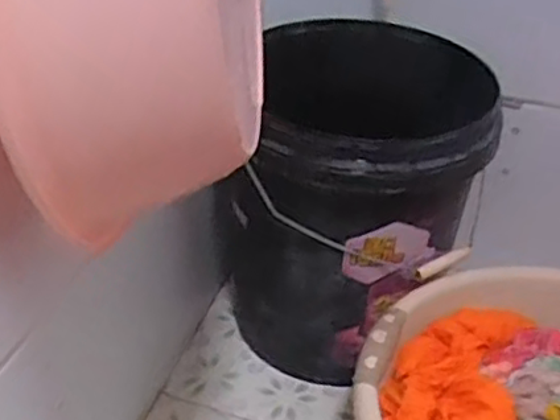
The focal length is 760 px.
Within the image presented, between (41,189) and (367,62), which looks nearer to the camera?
(41,189)

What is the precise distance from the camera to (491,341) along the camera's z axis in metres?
0.869

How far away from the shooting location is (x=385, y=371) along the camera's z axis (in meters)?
0.796

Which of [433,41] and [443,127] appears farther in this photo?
[443,127]

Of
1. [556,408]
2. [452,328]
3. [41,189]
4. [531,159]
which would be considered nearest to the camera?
[41,189]

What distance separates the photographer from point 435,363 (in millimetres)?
817

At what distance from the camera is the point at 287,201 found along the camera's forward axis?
82.3 cm

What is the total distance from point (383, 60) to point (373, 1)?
0.305 metres

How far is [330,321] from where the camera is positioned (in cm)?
91.5

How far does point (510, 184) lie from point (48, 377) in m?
0.740

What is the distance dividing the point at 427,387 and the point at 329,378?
22.0 centimetres

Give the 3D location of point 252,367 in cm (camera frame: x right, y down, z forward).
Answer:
(-3.6, 20.8, 100.6)

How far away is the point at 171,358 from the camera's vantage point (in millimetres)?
870

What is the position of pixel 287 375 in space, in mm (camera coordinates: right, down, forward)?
(9, 218, 1004)

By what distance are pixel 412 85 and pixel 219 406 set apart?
49.0 centimetres

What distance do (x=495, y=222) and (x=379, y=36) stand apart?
0.386 m

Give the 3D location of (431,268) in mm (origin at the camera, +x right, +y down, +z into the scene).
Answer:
(171, 67, 873)

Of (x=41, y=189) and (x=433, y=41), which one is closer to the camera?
(x=41, y=189)

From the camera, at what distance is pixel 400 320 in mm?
841

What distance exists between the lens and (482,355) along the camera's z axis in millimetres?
844

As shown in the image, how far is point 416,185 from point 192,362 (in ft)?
1.363

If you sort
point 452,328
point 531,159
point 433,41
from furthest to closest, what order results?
point 531,159, point 433,41, point 452,328

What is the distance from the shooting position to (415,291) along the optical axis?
2.926ft
